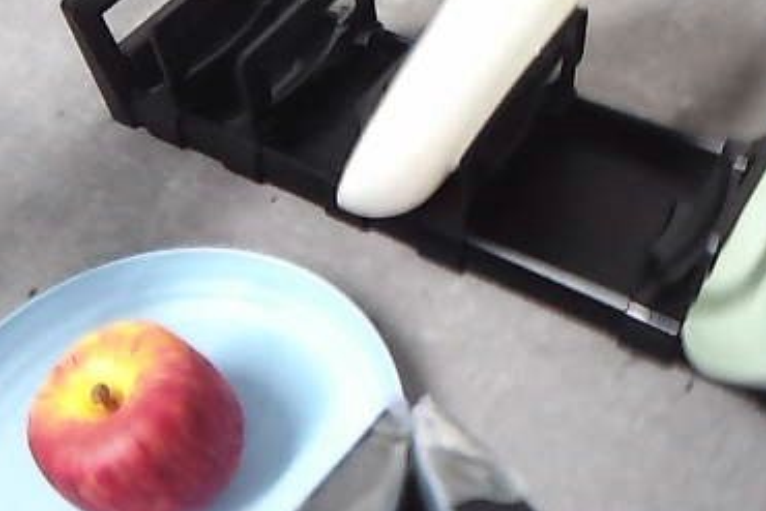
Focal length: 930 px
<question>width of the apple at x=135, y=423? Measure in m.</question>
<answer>0.074 m</answer>
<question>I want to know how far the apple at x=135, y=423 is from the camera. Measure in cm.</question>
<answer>31.4 cm</answer>
